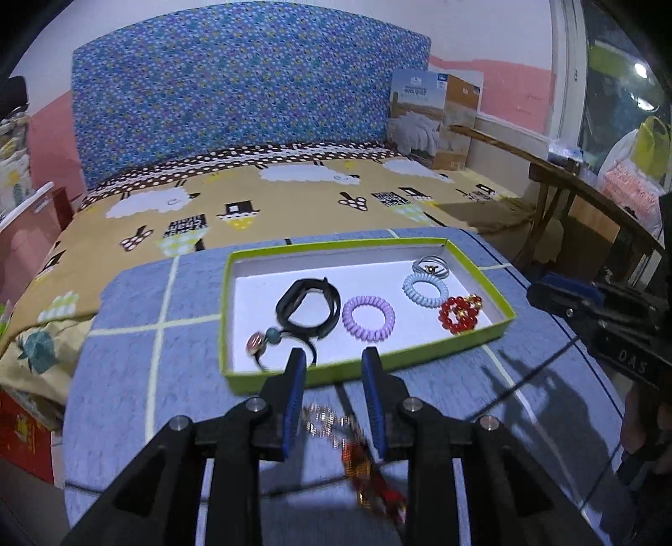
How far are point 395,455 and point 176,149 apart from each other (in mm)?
1348

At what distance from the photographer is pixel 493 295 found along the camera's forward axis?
25.4 centimetres

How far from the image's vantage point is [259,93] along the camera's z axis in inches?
36.47

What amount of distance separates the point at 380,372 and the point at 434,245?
0.274 meters

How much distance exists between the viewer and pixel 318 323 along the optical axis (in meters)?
0.240

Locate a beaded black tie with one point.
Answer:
(269, 341)

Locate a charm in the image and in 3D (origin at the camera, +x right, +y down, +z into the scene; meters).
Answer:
[431, 266], at (0.123, -0.028, 0.305)

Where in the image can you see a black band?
(309,307)

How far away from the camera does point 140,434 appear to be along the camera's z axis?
133mm

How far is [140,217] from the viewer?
547 millimetres

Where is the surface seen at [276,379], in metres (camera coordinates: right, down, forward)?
(-0.022, 0.035, 0.093)

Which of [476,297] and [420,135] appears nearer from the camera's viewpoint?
[476,297]

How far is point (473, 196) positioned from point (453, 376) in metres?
0.895

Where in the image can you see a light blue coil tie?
(425, 289)

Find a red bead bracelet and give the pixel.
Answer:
[459,315]

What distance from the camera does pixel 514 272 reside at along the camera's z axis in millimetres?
340

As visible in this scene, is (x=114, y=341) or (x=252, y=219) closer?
(x=114, y=341)

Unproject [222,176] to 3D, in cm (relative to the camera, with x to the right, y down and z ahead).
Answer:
(-39.0, -39.7, 79.8)

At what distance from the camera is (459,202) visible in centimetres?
76.6

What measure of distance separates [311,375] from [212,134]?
1248 mm

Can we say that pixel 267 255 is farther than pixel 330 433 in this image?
Yes

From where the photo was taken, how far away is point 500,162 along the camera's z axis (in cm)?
102.5

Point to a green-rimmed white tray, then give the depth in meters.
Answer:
(479,339), 0.220 meters
